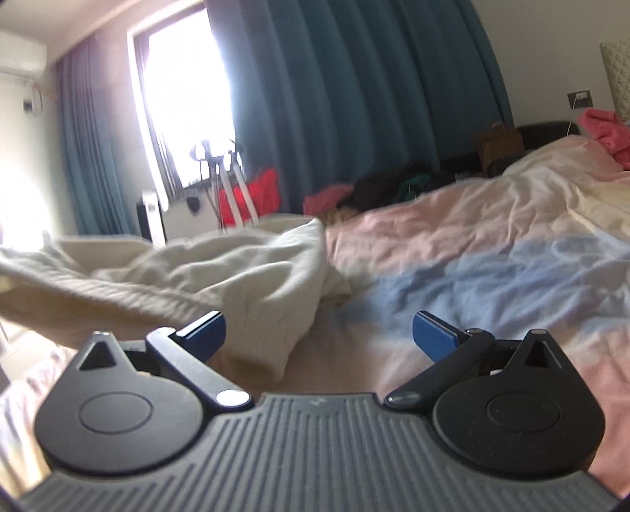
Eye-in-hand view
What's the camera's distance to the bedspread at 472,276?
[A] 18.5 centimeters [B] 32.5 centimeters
B
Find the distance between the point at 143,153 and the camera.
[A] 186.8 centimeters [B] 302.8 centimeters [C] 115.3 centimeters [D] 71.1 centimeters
A
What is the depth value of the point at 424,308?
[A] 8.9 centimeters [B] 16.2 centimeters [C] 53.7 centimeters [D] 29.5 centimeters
D
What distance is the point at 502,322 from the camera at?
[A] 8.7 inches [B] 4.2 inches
A
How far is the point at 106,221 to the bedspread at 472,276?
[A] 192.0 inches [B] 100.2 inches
B
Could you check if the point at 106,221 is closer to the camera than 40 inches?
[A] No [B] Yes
A
